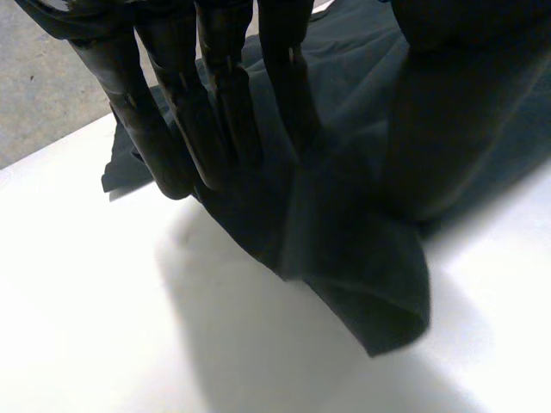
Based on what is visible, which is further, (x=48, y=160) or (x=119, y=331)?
(x=48, y=160)

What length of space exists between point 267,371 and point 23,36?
2.043ft

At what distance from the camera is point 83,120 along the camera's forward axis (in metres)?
0.598

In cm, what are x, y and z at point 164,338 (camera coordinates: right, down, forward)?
(-6.6, 7.7, 19.9)

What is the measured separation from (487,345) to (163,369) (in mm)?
168

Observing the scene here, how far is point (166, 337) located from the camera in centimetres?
19.9

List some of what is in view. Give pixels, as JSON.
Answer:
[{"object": "table", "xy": [104, 327]}, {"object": "shorts", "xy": [362, 258]}]

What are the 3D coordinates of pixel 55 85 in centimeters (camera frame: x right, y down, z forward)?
(-36.8, -20.7, 55.8)

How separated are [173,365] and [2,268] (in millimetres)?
193

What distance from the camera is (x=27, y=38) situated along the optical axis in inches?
20.44

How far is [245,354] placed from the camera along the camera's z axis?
0.183 m

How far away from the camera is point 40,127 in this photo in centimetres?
57.0

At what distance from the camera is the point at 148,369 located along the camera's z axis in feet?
0.614

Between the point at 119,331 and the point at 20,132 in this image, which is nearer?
the point at 119,331

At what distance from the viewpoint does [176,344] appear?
195 mm

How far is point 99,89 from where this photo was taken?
23.28 inches
